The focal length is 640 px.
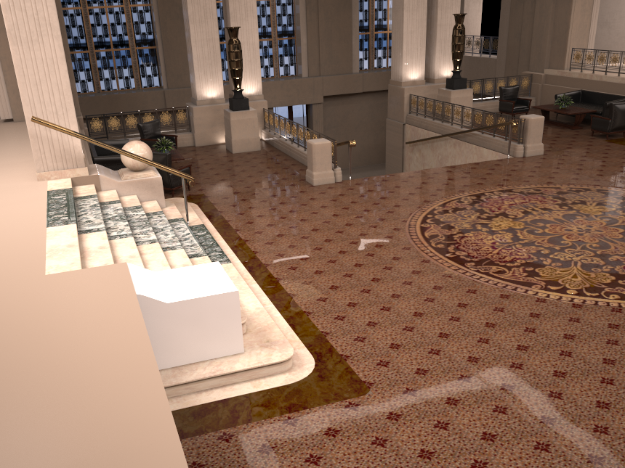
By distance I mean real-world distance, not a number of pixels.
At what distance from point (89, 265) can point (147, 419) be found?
10.7ft

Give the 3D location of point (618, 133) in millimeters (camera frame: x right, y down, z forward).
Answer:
(7424, -2421, 16009)

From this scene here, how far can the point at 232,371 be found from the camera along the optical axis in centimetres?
583

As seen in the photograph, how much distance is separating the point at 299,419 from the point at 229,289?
1.41 m

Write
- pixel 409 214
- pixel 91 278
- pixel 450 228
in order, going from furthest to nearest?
pixel 409 214
pixel 450 228
pixel 91 278

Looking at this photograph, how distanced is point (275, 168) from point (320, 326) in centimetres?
744

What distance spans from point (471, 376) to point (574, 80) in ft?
49.5

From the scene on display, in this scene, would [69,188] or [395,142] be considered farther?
[395,142]

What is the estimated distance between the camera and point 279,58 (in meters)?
24.4

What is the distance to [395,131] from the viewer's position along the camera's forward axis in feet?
61.8

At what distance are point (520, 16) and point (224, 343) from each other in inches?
718

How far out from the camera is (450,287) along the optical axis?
7788mm

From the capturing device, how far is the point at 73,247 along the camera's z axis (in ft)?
22.3

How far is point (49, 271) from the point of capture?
6154 mm

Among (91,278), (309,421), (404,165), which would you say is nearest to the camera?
(309,421)

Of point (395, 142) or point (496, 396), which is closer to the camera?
point (496, 396)

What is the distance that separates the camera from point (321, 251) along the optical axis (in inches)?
359

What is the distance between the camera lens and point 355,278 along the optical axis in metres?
8.14

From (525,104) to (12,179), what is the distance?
549 inches

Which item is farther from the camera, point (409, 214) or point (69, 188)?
point (409, 214)

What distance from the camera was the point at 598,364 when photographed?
602 centimetres

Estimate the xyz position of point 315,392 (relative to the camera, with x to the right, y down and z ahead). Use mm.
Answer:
(30, 1439, 5720)

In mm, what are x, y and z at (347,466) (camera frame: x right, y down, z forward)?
(264, 1772, 4739)
